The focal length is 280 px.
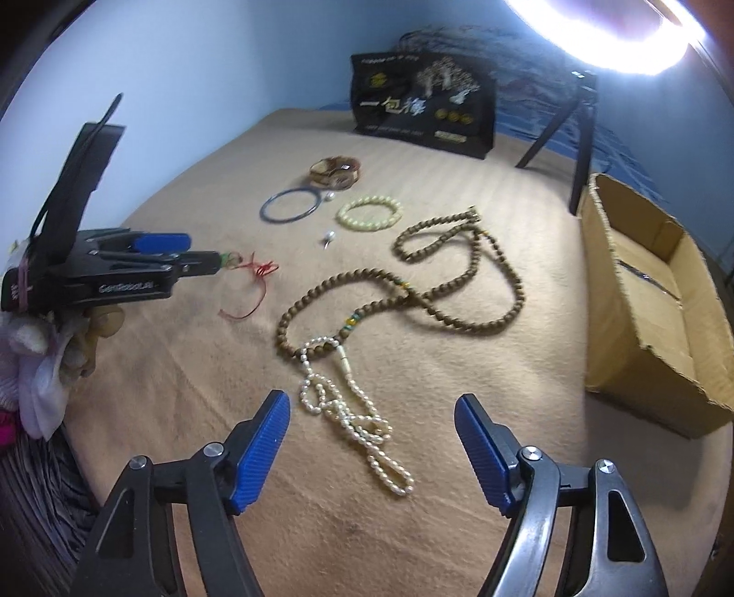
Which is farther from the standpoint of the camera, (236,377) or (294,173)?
(294,173)

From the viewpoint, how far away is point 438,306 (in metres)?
0.197

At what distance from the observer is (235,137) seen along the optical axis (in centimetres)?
49.7

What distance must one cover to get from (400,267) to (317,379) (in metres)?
0.110

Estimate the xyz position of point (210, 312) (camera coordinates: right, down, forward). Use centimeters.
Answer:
(-13.4, -0.6, 21.3)

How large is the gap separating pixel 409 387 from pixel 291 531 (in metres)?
0.112

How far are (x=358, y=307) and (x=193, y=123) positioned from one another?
0.559 meters

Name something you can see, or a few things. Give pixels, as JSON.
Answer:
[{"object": "open cardboard box", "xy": [651, 294]}, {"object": "white pearl necklace", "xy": [353, 413]}, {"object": "long brown bead necklace", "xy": [458, 285]}]

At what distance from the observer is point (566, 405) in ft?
0.479

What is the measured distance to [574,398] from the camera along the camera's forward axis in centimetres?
14.8

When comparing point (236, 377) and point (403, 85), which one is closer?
point (236, 377)

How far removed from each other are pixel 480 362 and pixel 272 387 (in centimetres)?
13.5

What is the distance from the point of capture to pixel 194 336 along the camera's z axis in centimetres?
20.0

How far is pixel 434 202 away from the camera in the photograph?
275 mm

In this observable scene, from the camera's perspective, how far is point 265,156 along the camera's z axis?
393 mm

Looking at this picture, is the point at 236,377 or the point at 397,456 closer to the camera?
the point at 397,456

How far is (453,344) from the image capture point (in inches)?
7.07

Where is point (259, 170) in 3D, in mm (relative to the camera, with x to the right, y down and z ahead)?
(-166, -225, 362)
